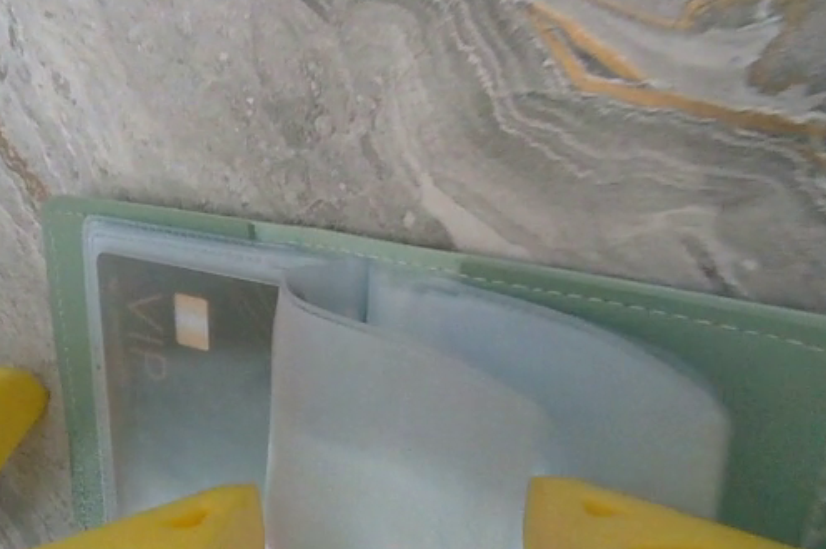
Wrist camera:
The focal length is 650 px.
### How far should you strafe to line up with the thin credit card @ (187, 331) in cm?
4.1 centimetres left.

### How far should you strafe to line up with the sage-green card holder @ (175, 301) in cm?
4.4 centimetres left.

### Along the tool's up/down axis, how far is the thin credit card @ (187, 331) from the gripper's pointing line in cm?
0.4 centimetres up.

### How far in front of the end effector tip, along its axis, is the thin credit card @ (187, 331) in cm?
4.4 centimetres.

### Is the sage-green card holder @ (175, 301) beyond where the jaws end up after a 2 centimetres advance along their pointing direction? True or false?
True.

